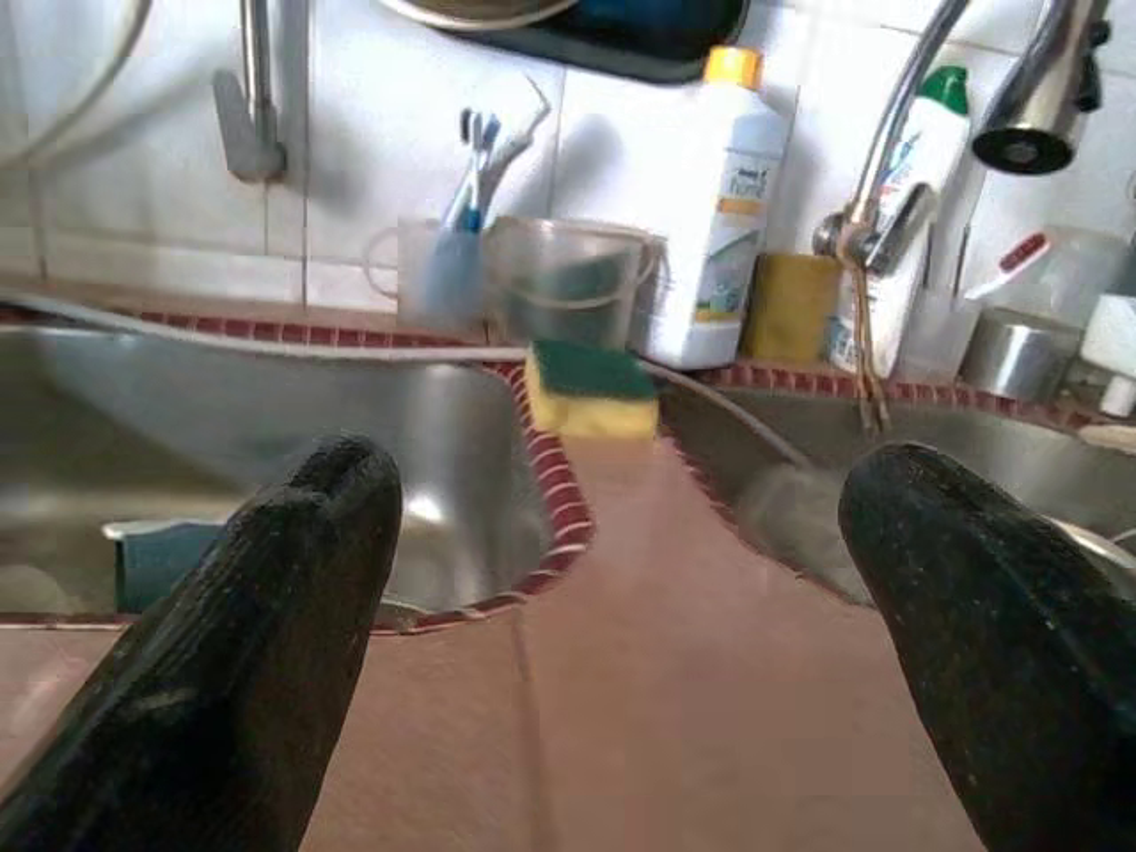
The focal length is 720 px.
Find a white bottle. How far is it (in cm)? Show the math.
Position in the image: (684, 320)
Edges: (676, 368), (748, 49)
Apparent size = √((748 - 676)² + (368 - 49)²) = 327 px
Actual size ≈ 22.2 cm
Distance = focal length · actual size / apparent size = 720 · 22.2 / 327 = 48.9 cm
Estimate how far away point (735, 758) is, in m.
0.19
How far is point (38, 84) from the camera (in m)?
0.49
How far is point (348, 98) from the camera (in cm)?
52.3
